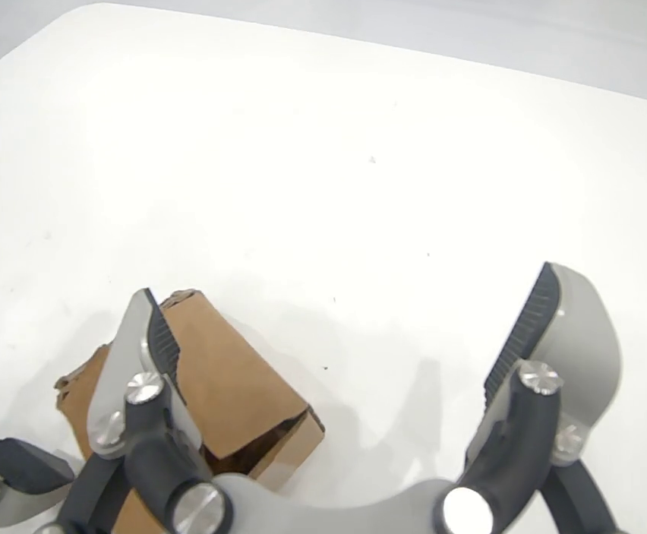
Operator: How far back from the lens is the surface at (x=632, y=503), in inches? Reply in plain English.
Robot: In this image, the depth of the surface at (x=632, y=503) is roughly 7.1 in.
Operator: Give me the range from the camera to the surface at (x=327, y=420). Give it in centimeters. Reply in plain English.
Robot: The depth of the surface at (x=327, y=420) is 21.2 cm.
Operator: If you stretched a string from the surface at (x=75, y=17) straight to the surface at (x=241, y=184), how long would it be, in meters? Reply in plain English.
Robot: Measured in 3D, the distance from the surface at (x=75, y=17) to the surface at (x=241, y=184) is 0.443 m.
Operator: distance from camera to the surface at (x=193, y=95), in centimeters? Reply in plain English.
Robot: In this image, the depth of the surface at (x=193, y=95) is roughly 38.2 cm.
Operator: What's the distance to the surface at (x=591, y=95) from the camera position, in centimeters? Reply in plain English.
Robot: The surface at (x=591, y=95) is at a depth of 35.4 cm.
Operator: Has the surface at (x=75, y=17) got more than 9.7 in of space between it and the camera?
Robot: yes
